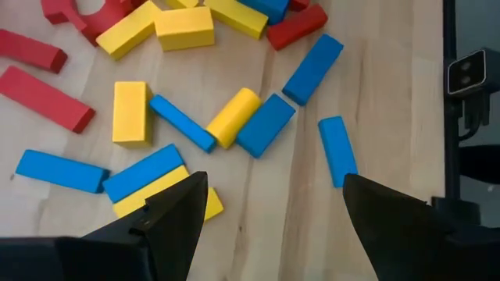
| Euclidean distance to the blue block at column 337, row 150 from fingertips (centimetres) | 18.3 |
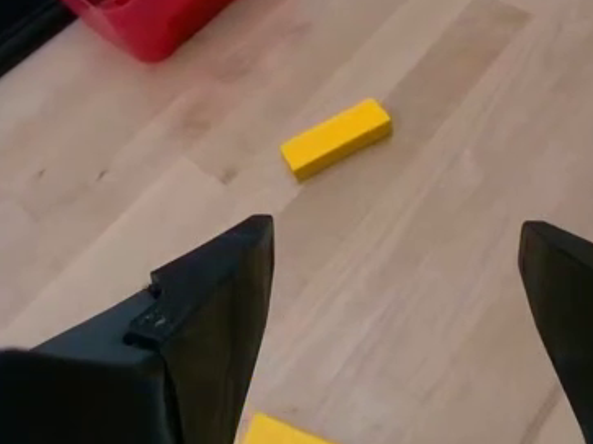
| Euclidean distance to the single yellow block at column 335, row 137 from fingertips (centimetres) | 25.1 |
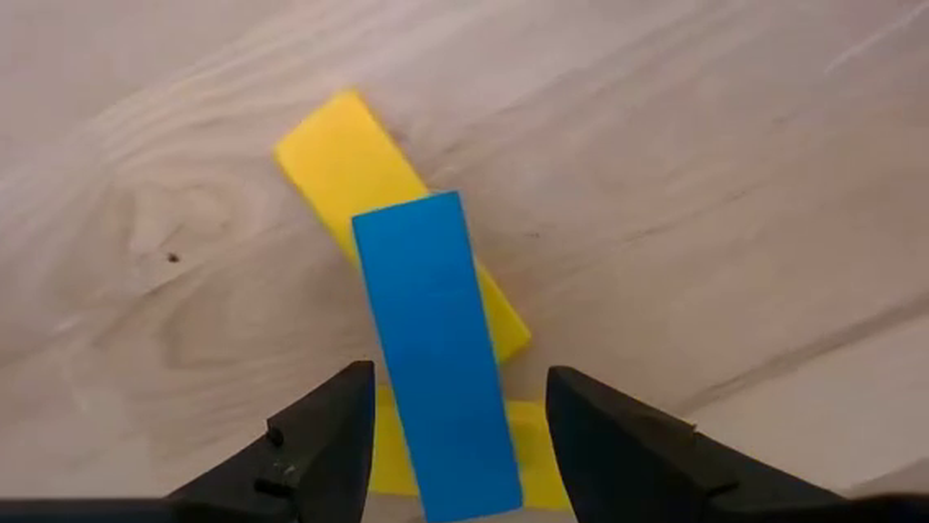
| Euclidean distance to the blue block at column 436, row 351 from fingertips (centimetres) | 1.2 |
